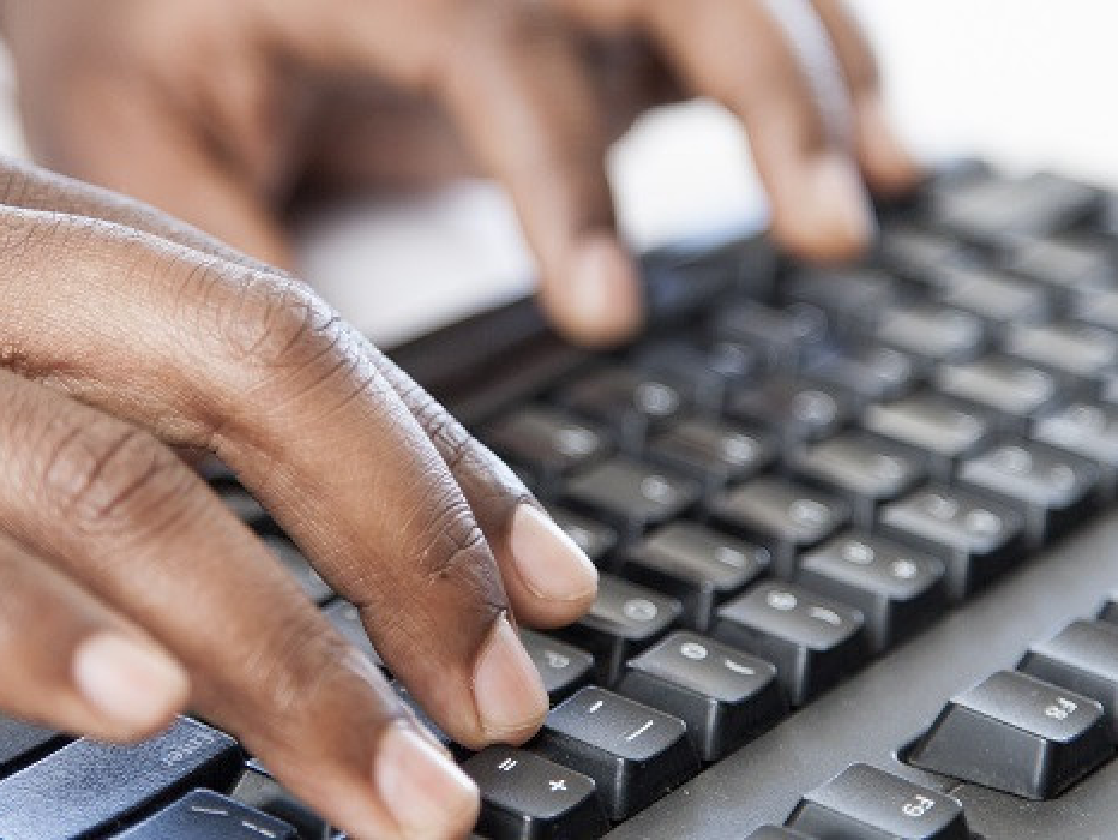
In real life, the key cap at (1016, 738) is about 1.8 cm long.
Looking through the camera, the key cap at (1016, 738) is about 31.2 cm away.
